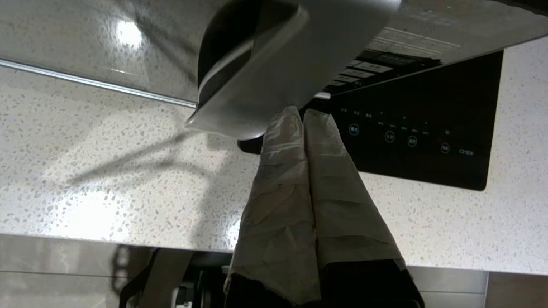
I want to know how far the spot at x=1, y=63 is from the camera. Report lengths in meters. 0.292 m.
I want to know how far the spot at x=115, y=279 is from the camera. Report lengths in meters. 1.086 m.
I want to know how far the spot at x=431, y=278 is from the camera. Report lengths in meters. 1.372 m.
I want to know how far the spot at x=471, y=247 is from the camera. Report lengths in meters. 0.449 m.
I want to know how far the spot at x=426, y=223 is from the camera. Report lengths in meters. 0.426 m.
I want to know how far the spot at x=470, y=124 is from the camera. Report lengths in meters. 0.438 m.
